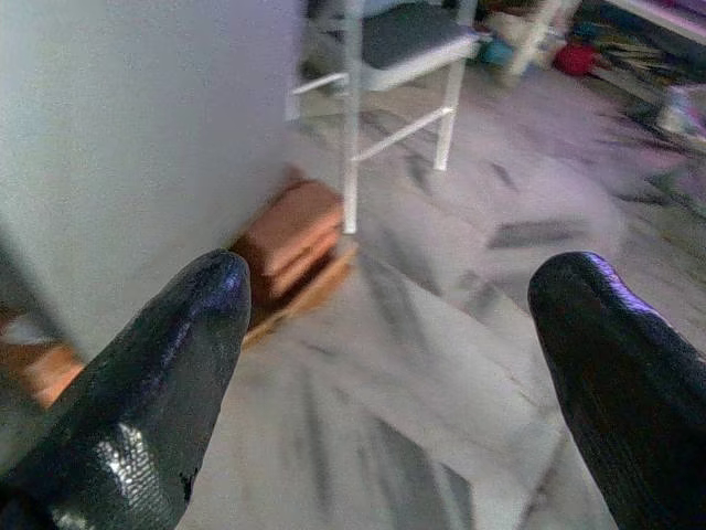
distance from camera to pixel [72, 190]? Answer in a sentence.
Along the camera's viewing axis, pixel [72, 190] is 15.9 in out.

What distance is pixel [653, 411] from the camera at? Answer in a sentence.
The z-distance from the camera to pixel [653, 411] is 2.6 in.

How far from pixel [72, 190] is pixel [418, 167]? Answer in a sentence.
Taking depth into account, pixel [418, 167] and pixel [72, 190] are 39.9 in apart.

Depth of pixel [250, 508] from the viewer? Answer in a sentence.
The range from the camera to pixel [250, 508] is 27.8 in.

At what distance from the camera does pixel [453, 400] appear? Answer in a sentence.
As far as I can tell, pixel [453, 400] is 34.5 in from the camera.

